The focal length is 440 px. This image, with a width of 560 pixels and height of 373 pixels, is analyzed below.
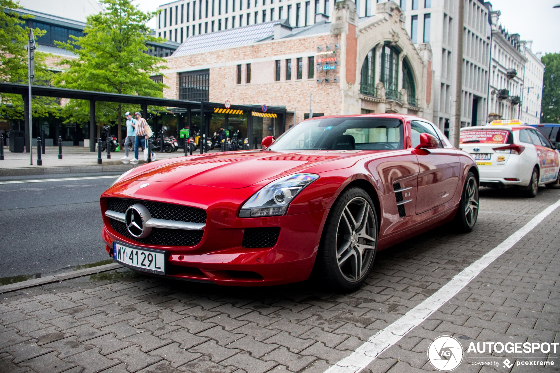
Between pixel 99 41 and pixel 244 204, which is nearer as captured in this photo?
pixel 244 204

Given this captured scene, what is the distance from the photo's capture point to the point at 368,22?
125 feet

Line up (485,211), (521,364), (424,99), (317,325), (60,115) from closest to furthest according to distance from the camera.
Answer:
(521,364), (317,325), (485,211), (60,115), (424,99)

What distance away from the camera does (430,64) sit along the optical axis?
4928 cm

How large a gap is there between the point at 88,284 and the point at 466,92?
6405 centimetres

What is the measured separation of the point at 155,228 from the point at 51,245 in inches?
97.2

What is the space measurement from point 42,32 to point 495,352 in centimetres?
2901

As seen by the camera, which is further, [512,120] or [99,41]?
[99,41]

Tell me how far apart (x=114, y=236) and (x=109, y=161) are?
14.9 metres

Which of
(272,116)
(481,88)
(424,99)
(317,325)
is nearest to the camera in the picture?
(317,325)

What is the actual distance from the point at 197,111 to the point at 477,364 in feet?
122

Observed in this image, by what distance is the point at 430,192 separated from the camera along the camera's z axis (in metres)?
4.46

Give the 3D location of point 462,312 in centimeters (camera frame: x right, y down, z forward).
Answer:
(122, 84, 293)

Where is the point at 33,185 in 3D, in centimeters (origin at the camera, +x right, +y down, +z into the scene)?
(-548, -2, 974)

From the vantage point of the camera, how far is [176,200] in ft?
9.54

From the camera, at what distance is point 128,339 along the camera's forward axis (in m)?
2.48

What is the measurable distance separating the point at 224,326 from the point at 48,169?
12973 millimetres

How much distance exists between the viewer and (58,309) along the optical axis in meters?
2.92

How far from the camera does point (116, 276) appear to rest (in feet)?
12.0

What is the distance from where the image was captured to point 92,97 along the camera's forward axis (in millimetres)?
23516

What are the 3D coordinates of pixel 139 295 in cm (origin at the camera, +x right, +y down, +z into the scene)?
(-103, 80, 319)

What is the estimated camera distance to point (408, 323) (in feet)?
8.96

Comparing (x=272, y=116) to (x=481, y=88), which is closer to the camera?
(x=272, y=116)
